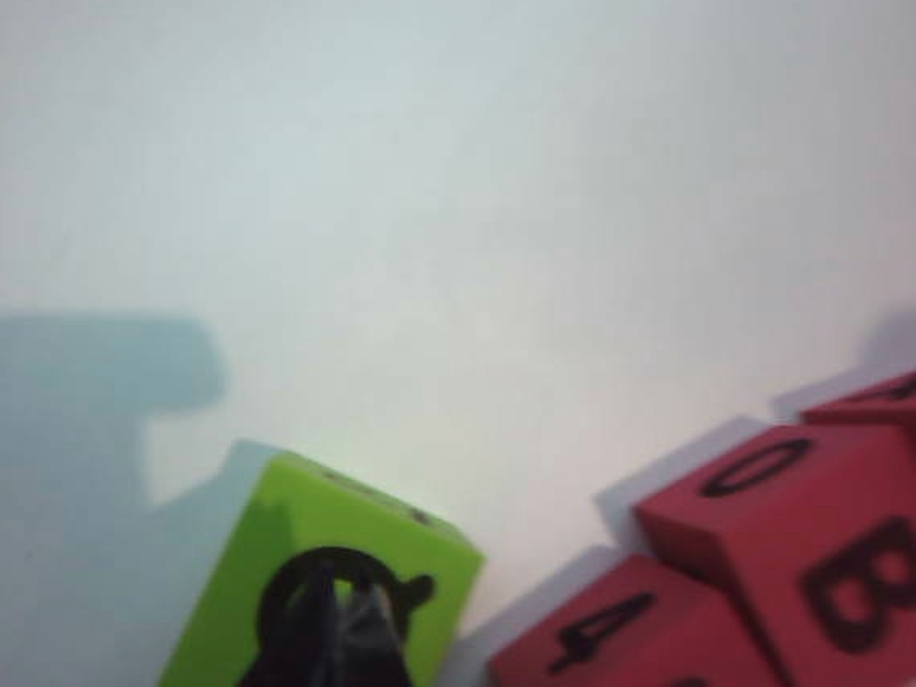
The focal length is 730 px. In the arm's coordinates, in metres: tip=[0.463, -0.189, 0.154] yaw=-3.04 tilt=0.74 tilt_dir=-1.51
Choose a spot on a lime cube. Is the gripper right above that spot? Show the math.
Lime cube: pixel (230, 598)
Where the gripper would land: (355, 550)
Offset right in the picture ≈ -0.024 m
Offset up in the picture ≈ -0.010 m
Picture right, in the arm's axes = (cos(yaw), sin(yaw)) = (cos(-3.04), sin(-3.04)) = (-0.995, -0.101)
Picture up, in the arm's axes = (-sin(yaw), cos(yaw)) = (0.101, -0.995)
Move = offset right × picture right + offset up × picture up = -0.024 × (-0.995, -0.101) + (-0.010) × (0.101, -0.995) = (0.023, 0.012) m
Goal = tip + move = (0.463, -0.189) + (0.023, 0.012) = (0.486, -0.177) m
Distance to move = √(0.023² + 0.012²) = 0.026 m
Lined up (within 0.02 m)? 0.026 ≥ 0.02, so no
